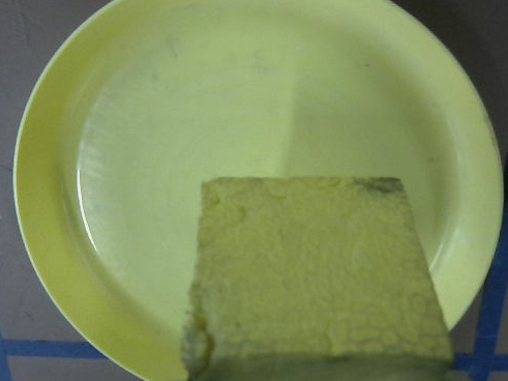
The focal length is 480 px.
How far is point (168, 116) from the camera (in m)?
0.188
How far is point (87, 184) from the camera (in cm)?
19.9
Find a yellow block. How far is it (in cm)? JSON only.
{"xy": [316, 280], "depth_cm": 11.5}
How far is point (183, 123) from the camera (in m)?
0.189
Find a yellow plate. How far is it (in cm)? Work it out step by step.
Position in the image: (137, 133)
Edge pixels: (16, 204), (488, 118)
Apparent size = √((488 − 16)² + (204 − 118)²) = 480 px
Real size ≈ 17.8 cm
Depth = focal length × real size ÷ apparent size = 480 × 17.8 ÷ 480 = 17.8 cm
